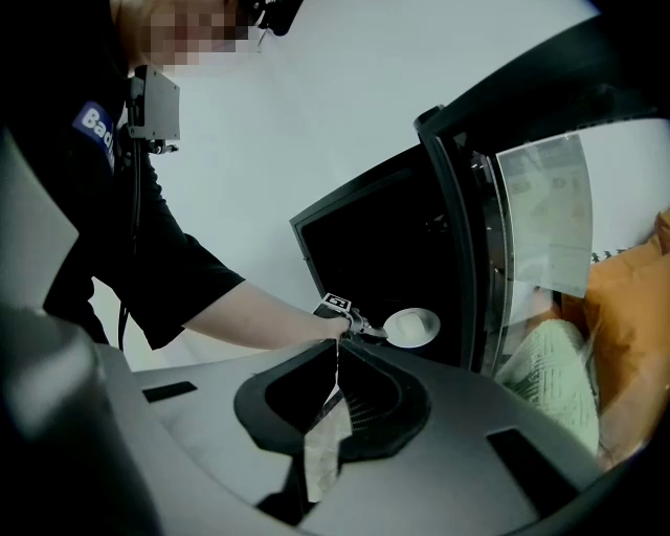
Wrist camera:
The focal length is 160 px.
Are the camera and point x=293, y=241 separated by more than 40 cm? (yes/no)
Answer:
Yes.
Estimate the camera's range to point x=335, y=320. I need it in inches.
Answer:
Close to 12.5 in.
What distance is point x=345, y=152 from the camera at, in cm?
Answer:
Depth: 67.4 cm.
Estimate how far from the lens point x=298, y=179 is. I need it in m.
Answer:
Somewhere near 0.753 m.
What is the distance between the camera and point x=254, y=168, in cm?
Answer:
Somewhere near 61.6 cm.
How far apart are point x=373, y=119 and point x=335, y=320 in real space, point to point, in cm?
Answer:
It's about 79.3 cm.
